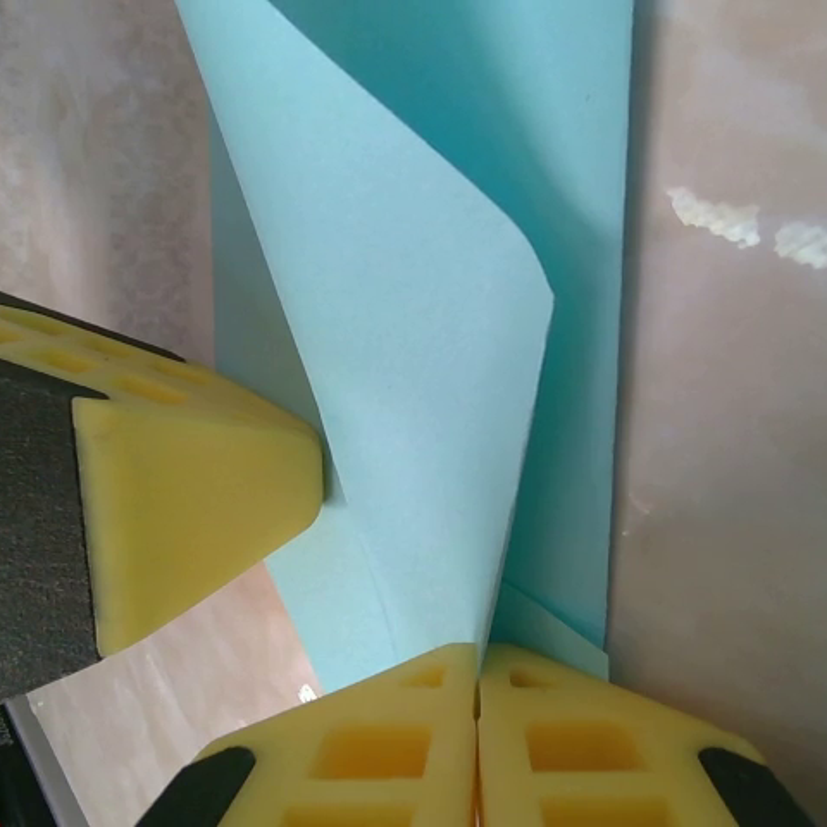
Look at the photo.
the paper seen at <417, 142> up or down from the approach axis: up
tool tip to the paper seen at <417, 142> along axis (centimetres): 2.0
